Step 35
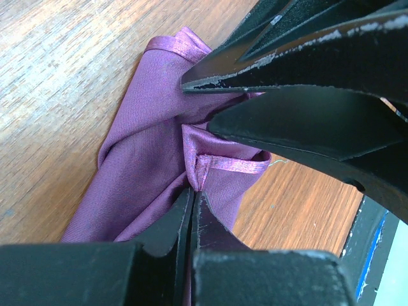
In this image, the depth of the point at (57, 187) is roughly 5 in.
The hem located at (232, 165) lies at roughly 6 in from the camera.
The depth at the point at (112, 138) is 5 in.
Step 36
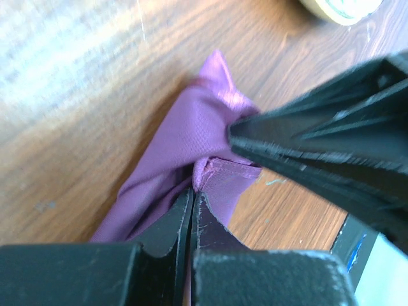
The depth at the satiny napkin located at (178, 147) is 5 in.
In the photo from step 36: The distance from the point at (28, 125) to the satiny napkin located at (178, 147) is 3 in.
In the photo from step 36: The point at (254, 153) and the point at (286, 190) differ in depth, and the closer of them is the point at (254, 153).
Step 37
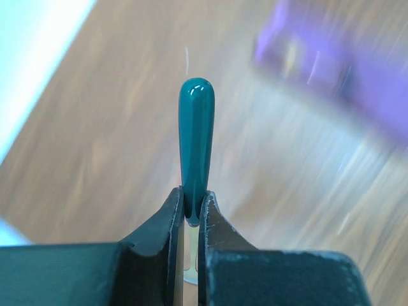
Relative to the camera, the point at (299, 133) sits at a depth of 13 in.
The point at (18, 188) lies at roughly 16 in from the camera.
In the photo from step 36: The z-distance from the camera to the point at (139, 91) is 6 in.
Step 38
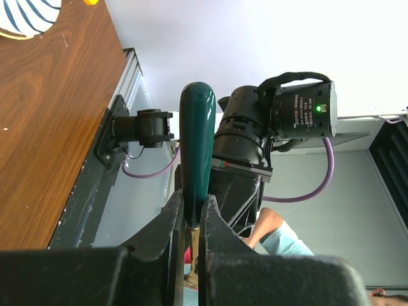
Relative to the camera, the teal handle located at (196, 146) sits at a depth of 4 in.
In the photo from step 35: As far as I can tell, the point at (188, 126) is 5 in from the camera.
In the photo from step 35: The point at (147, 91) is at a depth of 5 in.
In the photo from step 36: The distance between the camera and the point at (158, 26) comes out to 6 in.
